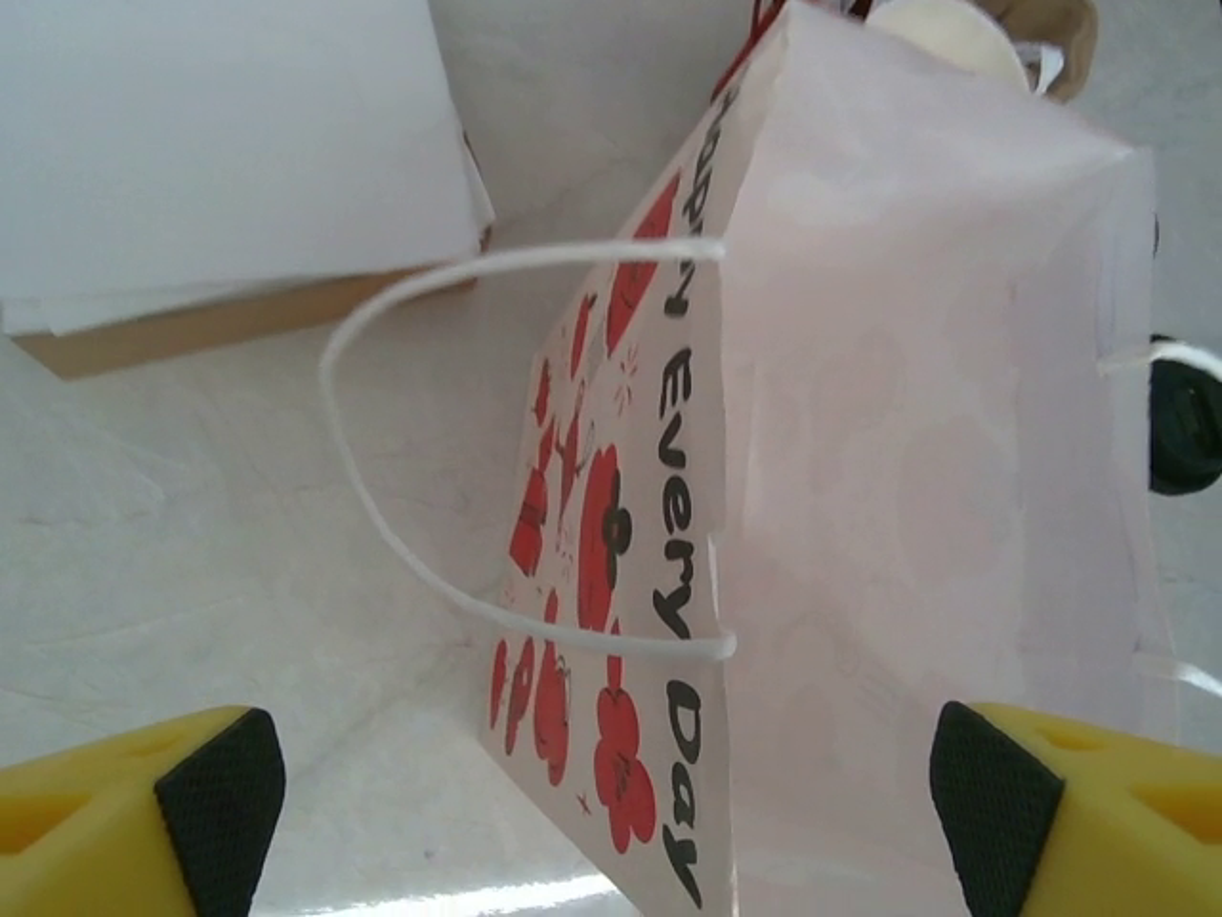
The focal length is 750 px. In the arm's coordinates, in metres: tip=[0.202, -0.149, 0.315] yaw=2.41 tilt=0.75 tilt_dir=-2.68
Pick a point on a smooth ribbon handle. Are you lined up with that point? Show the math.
Smooth ribbon handle: at (673, 249)
Spot straight below the gripper: (406, 669)
Gap right in the picture: about 0.031 m
Gap up in the picture: about 0.095 m
Picture right, in the arm's axes = (cos(yaw), sin(yaw)) = (cos(2.41), sin(2.41)) = (-0.744, 0.668)
Picture up, in the arm's axes = (-sin(yaw), cos(yaw)) = (-0.668, -0.744)
Move = gap right * picture right + gap up * picture up = 0.031 * (-0.744, 0.668) + 0.095 * (-0.668, -0.744) = (-0.087, -0.050) m
New position = tip + move = (0.202, -0.149) + (-0.087, -0.050) = (0.115, -0.199) m
Length of the move = sqrt((-0.087)^2 + (-0.050)^2) = 0.100 m
Lined up (within 0.02 m)? 0.100 >= 0.02, so no
